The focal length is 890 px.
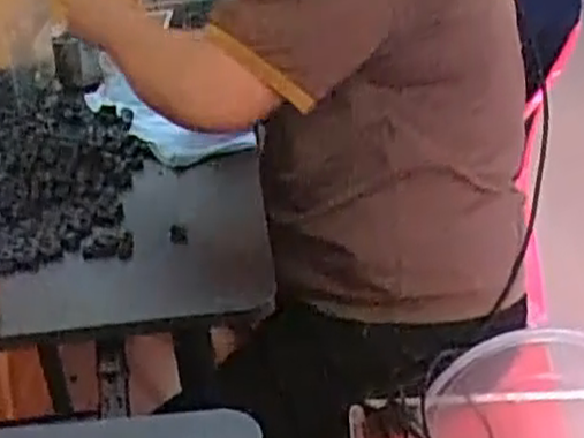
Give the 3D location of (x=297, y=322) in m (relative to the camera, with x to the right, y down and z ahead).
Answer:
(0.006, 0.117, 1.016)

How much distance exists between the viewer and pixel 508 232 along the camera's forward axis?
1.002m

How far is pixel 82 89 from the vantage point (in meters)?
1.318

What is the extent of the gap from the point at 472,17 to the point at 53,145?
0.495 metres

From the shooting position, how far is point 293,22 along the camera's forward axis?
33.19 inches

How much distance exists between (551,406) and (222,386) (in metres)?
0.393

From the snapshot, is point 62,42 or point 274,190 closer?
point 274,190

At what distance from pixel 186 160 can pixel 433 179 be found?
28.8 centimetres

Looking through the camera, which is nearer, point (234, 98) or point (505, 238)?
point (234, 98)

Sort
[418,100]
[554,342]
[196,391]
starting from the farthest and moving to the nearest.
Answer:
[196,391]
[418,100]
[554,342]

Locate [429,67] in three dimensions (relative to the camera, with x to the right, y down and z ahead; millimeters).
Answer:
(139, -154, 917)

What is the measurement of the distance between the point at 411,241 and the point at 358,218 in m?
0.061

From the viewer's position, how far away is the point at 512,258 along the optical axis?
0.990m

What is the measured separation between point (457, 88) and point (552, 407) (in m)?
0.337

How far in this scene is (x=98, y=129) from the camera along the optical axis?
1.120m

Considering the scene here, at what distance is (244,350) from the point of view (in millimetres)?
1031

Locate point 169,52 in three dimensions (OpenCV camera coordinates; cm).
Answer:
(-11.1, -15.2, 80.0)

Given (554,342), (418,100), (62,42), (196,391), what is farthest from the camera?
(62,42)

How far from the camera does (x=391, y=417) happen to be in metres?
0.813

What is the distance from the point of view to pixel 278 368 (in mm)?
1062

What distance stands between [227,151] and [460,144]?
28.4 centimetres

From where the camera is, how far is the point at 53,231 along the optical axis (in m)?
0.882
